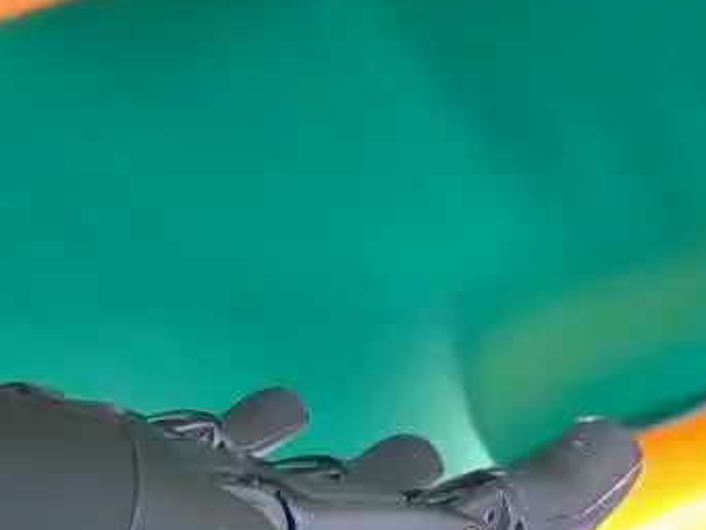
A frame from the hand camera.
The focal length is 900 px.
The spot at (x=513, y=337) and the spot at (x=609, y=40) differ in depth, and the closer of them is the spot at (x=609, y=40).
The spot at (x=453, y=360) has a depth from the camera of 30.4 centimetres.
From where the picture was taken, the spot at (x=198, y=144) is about 23.7 centimetres away.
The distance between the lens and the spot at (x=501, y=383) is 31.3 centimetres.
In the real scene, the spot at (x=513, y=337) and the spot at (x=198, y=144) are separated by 12.4 centimetres, point to point.
